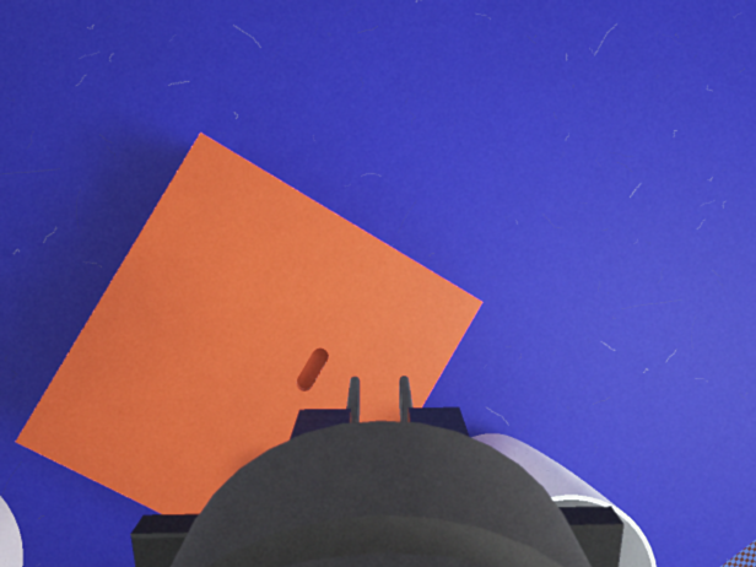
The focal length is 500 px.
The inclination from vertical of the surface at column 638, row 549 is 0 degrees.
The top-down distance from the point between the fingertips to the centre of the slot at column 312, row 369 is 0.027 meters.
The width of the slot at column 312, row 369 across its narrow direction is 0.009 meters.
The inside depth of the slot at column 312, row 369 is 0.007 meters.
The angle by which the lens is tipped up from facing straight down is 5 degrees.
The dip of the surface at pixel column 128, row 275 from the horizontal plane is 0 degrees.
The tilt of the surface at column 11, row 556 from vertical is 4 degrees.
